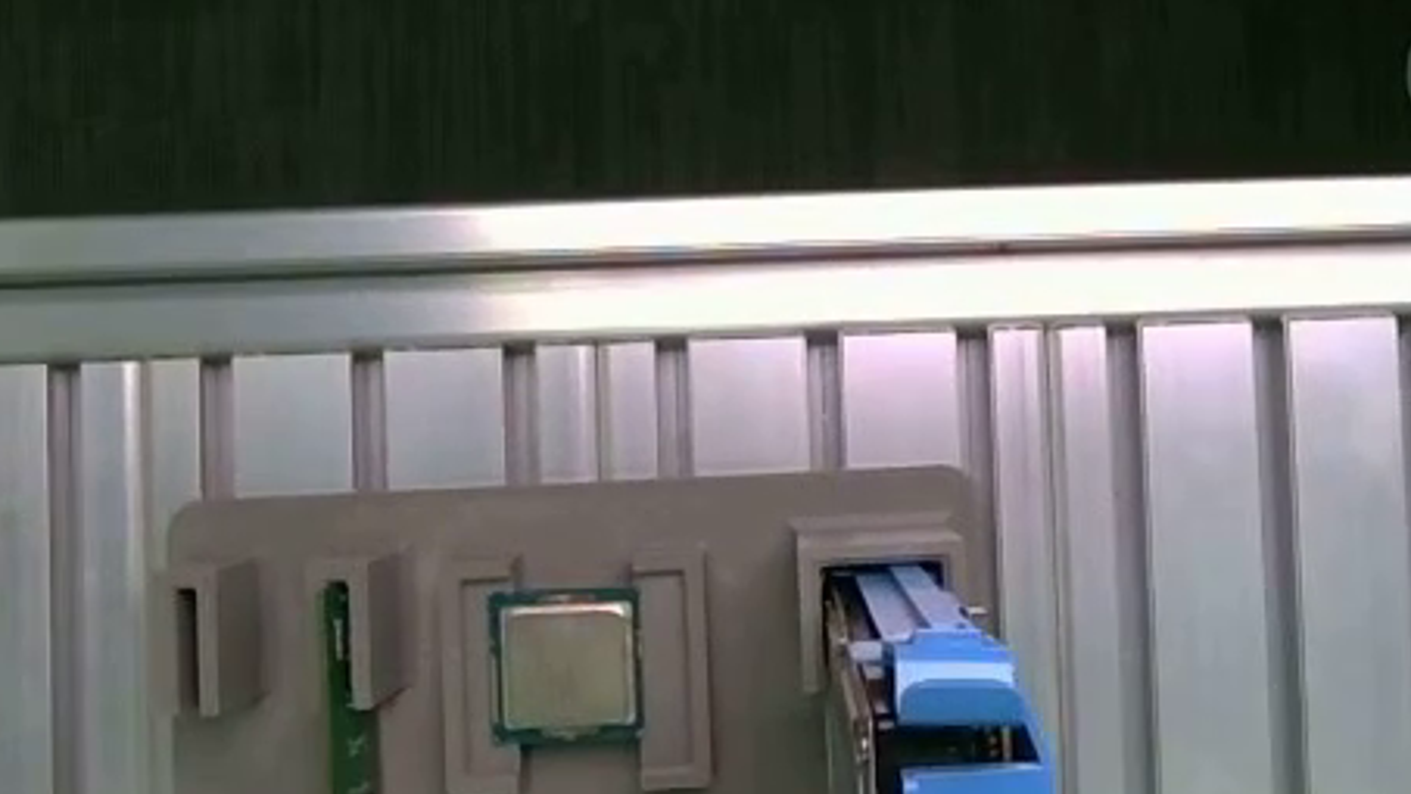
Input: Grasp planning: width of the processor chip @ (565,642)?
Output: 3.5 cm
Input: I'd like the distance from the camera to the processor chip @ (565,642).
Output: 29.9 cm
